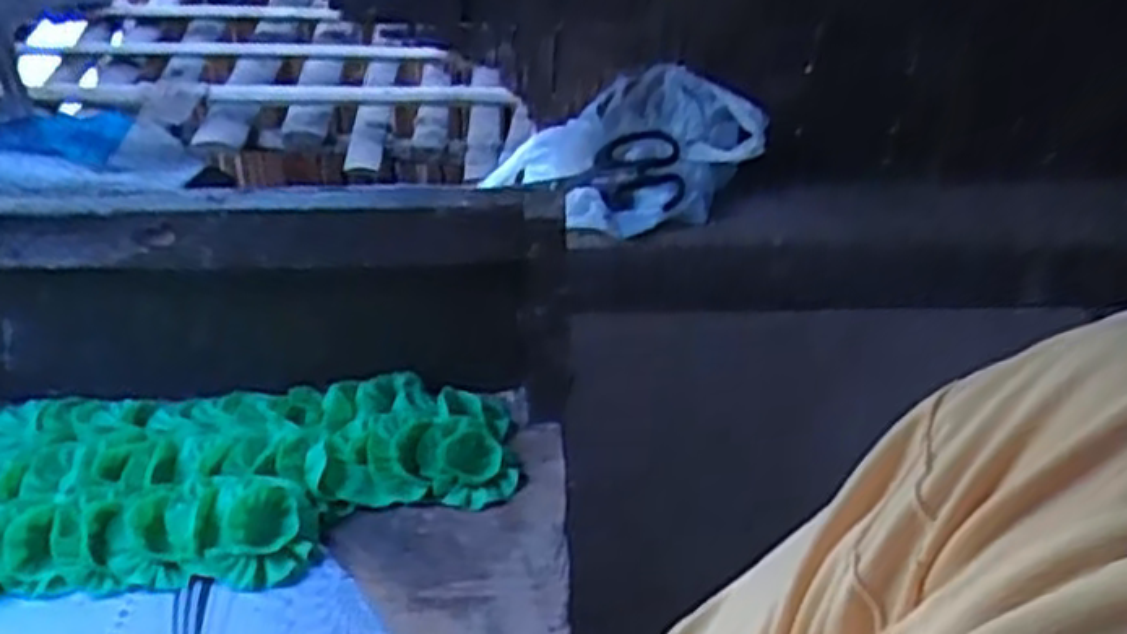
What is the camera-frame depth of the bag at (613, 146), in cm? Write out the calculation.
Edges: (479, 186), (768, 120)
Real span parallel to the image plane ≈ 24.3 cm
Apparent span = √((768 − 479)² + (186 − 120)²) = 296 px
Focal length ≈ 1120 px
Depth = focal length × real span ÷ apparent span = 1120 × 24.3 ÷ 296 = 91.9 cm
